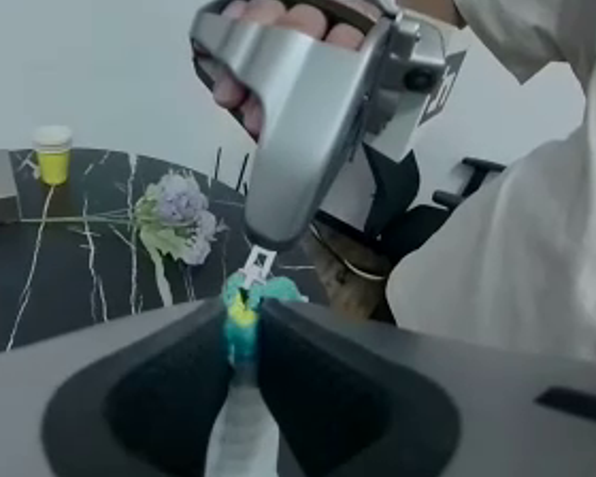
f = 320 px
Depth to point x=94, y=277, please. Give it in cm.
38.7 cm
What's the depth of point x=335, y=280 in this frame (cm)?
166.5 cm
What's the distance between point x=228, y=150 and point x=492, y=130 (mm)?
1215 mm
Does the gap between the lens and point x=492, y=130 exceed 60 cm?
yes
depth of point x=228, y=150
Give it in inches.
47.2 in
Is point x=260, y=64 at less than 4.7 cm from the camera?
no
